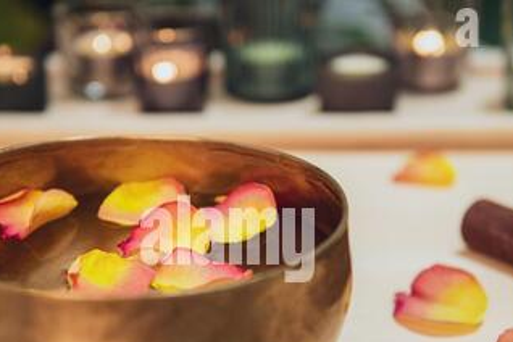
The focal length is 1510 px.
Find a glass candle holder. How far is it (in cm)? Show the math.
Position in the image: (173, 70)
Endpoints: (168, 110), (178, 28)
Apparent size = sqrt((178 - 168)^2 + (110 - 28)^2) = 83 px
True size: about 6.5 cm
Distance = focal length * true size / apparent size = 1510 * 6.5 / 83 = 118.3 cm
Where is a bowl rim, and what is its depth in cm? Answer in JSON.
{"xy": [144, 297], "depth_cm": 60.2}
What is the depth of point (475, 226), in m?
0.87
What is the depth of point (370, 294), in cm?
82.6
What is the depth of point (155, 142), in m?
0.77
